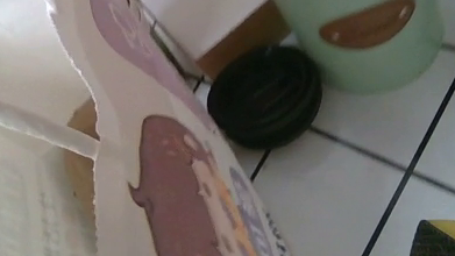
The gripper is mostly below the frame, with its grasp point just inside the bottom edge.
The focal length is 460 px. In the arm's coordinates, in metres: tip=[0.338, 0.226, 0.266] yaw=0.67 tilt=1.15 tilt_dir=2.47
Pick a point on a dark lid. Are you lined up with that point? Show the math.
Dark lid: at (265, 97)
Spot straight below the gripper: below the picture
Offset right in the picture: about -0.041 m
Offset up in the picture: about 0.182 m
Picture right, in the arm's axes = (cos(yaw), sin(yaw)) = (cos(0.67), sin(0.67)) = (0.784, 0.621)
Picture up, in the arm's axes = (-sin(yaw), cos(yaw)) = (-0.621, 0.784)
Move = offset right * picture right + offset up * picture up = -0.041 * (0.784, 0.621) + 0.182 * (-0.621, 0.784) = (-0.145, 0.117) m
Goal = tip + move = (0.338, 0.226) + (-0.145, 0.117) = (0.193, 0.343) m
Distance to move = sqrt((-0.145)^2 + 0.117^2) = 0.186 m
Lined up (within 0.02 m)? 0.186 >= 0.02, so no
